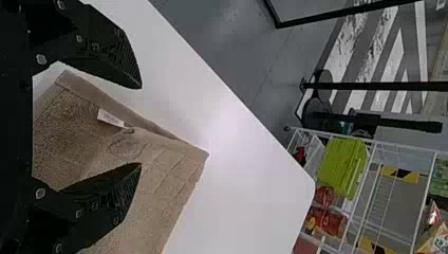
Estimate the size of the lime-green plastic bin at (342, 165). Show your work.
True size ~ 33.2 cm
Edges: (334, 188), (351, 139)
Size in pixels = sqrt((351 - 334)**2 + (188 - 139)**2) = 52 px
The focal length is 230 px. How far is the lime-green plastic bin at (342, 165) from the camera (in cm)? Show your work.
Depth = focal length * true size / size in pixels = 230 * 33.2 / 52 = 146.8 cm
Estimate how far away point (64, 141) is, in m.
0.19
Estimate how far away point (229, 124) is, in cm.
33.3
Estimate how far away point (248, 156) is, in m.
0.37
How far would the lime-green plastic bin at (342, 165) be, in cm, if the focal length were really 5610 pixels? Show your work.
Depth = focal length * true size / size in pixels = 5610 * 33.2 / 52 = 3581.8 cm
